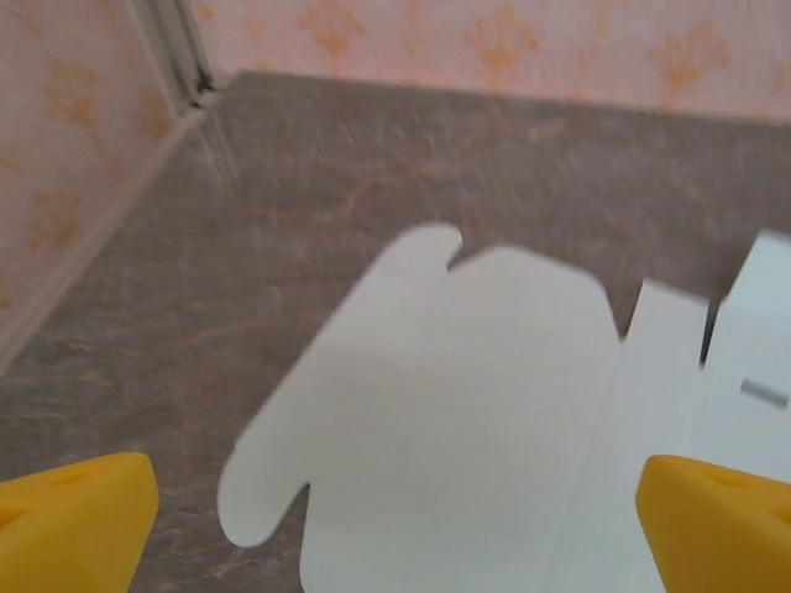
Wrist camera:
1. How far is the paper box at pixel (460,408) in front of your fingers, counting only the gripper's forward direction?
Roughly 0.121 m
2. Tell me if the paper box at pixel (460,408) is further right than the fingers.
Yes
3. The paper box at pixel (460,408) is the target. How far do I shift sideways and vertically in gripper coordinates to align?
Right 0.032 m, down 0.080 m
